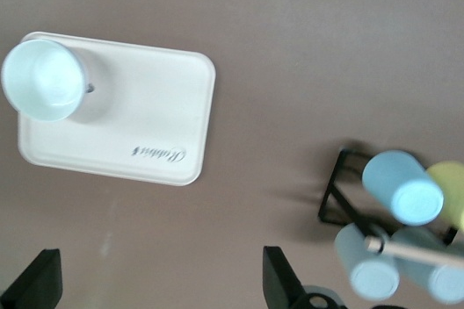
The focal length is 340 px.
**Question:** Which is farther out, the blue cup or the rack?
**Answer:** the rack

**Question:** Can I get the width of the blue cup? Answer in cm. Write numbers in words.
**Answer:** seven centimetres

